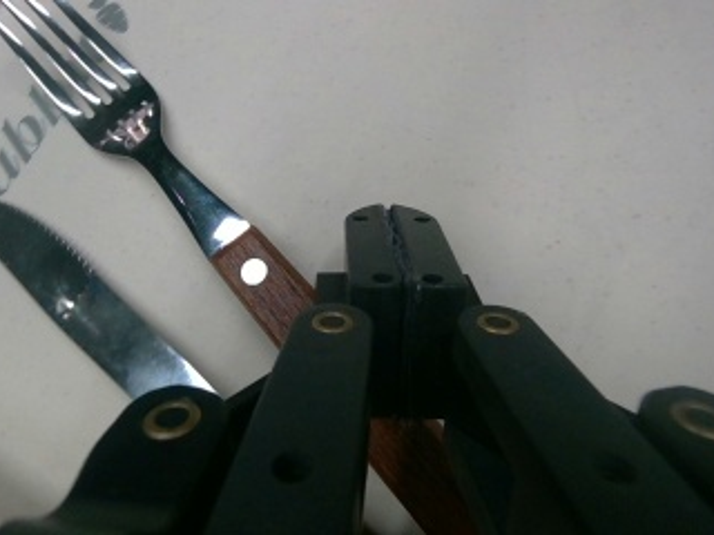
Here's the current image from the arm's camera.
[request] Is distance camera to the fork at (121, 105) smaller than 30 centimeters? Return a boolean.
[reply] True
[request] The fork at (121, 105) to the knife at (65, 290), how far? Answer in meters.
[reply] 0.056 meters
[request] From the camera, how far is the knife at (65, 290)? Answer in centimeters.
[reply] 11.9 centimeters
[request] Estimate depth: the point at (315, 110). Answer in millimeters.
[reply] 130 millimeters
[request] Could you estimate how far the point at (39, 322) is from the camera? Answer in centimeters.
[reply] 12.0 centimeters
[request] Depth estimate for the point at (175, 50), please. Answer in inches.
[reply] 5.7 inches
